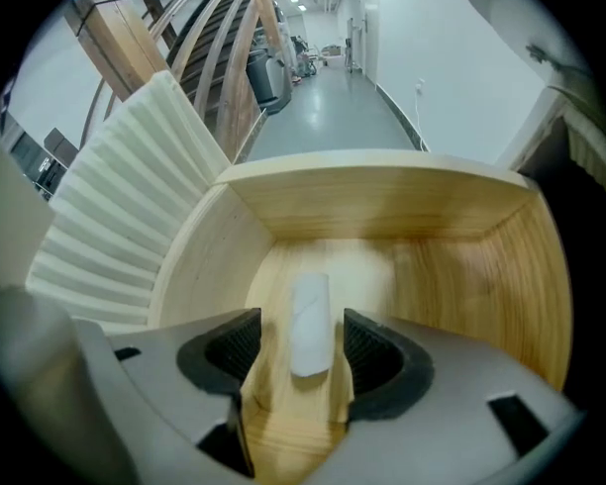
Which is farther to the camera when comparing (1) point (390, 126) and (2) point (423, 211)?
(1) point (390, 126)

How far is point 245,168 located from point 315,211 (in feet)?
0.20

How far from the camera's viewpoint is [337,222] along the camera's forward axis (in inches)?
5.15

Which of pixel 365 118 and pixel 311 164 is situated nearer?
pixel 311 164

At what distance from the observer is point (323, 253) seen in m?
0.16

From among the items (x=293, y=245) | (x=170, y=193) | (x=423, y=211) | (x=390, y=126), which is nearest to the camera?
(x=170, y=193)

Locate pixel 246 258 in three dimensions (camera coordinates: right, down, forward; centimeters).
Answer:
(-5.7, 1.7, 14.5)

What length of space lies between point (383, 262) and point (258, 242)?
0.436 feet

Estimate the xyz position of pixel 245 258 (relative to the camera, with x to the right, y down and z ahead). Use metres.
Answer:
(-0.058, 0.017, 0.144)

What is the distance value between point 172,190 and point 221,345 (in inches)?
3.55

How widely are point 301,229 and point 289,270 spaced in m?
0.05

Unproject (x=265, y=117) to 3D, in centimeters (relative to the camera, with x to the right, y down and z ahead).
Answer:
(-38.9, -131.1, 126.4)

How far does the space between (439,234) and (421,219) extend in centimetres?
4.9

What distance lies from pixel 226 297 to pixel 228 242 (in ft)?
0.19

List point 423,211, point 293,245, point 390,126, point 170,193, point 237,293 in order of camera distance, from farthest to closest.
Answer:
point 390,126 → point 293,245 → point 237,293 → point 423,211 → point 170,193

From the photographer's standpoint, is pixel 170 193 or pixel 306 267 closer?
pixel 170 193

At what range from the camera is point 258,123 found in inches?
45.70

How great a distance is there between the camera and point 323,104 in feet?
4.29

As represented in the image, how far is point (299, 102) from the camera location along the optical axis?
1.40 m

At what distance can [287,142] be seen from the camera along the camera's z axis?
109.7 centimetres

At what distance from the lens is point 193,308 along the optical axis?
0.09 m

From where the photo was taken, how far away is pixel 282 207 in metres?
0.12

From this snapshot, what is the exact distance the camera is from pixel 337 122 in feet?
3.71
